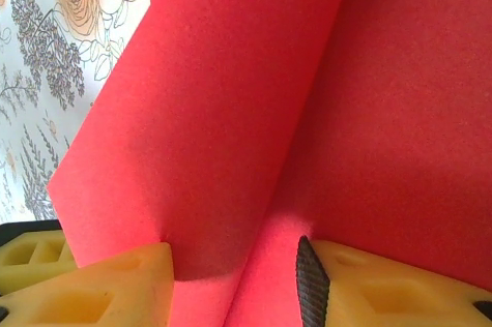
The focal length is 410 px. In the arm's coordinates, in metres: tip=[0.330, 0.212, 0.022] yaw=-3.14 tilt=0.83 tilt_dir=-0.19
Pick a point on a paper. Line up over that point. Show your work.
Paper: pixel (211, 95)
Where the gripper would land: (239, 259)
Gap right in the image ≈ 0.000 m
Gap up in the image ≈ 0.041 m
Image right, in the arm's axes = (cos(yaw), sin(yaw)) = (cos(-3.14), sin(-3.14)) = (-1.000, -0.002)
Image up, in the arm's axes = (-sin(yaw), cos(yaw)) = (0.002, -1.000)
Move = gap right × image right + gap up × image up = 0.000 × (-1.000, -0.002) + 0.041 × (0.002, -1.000) = (0.000, -0.041) m
Goal = tip + move = (0.330, 0.212) + (0.000, -0.041) = (0.330, 0.171) m
Length of the move = √(0.000² + (-0.041)²) = 0.041 m
Lined up already (within 0.02 m)? 0.041 ≥ 0.02, so no
